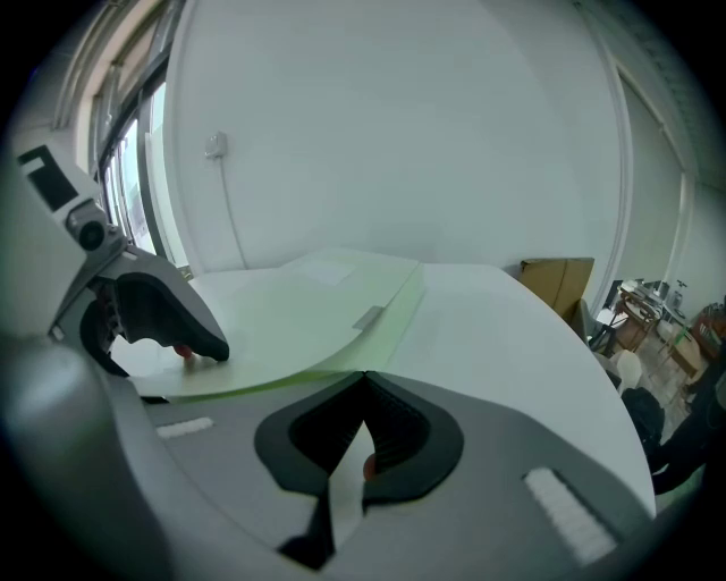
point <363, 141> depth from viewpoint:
0.411 meters.
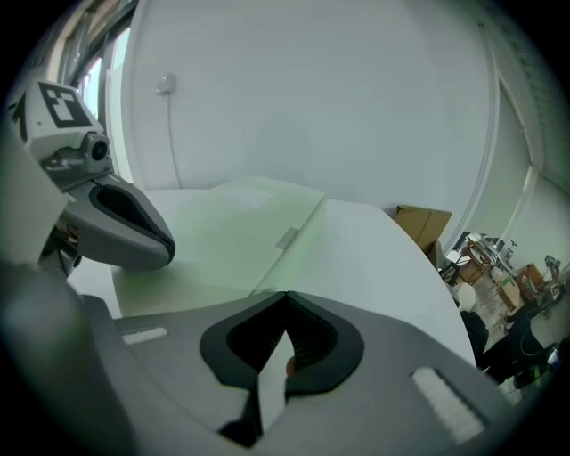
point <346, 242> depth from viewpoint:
0.258 meters.
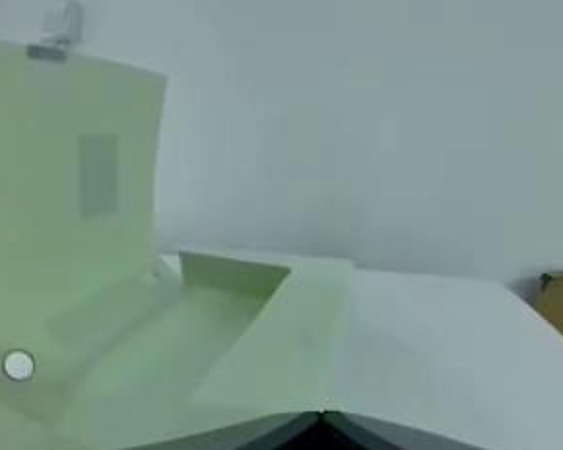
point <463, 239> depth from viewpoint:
0.541 meters.
